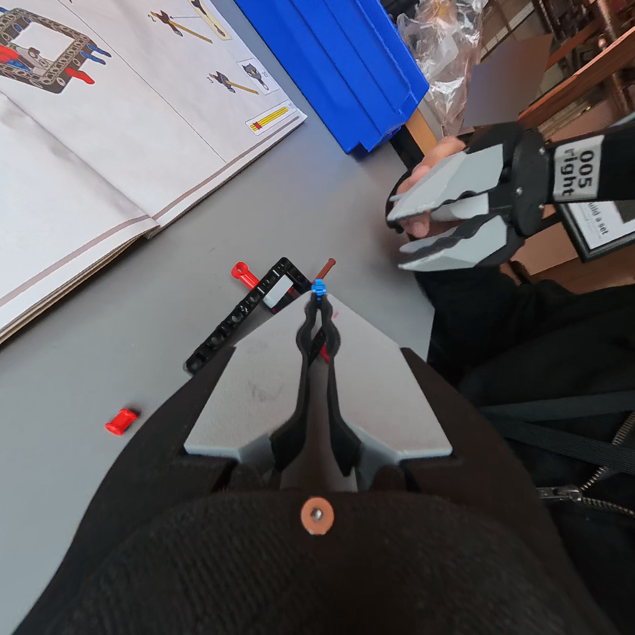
line length the open instruction booklet located at x=96, y=140 to the brown axle located at x=326, y=268: 14 centimetres
nearest pick (the red pin located at x=241, y=272, the brown axle located at x=326, y=268): the red pin
lens-to-open instruction booklet located at x=96, y=140 distance: 15 centimetres
dist point x=6, y=39 to point x=28, y=442: 19 centimetres
direct distance point x=459, y=359–point x=2, y=96: 49 centimetres
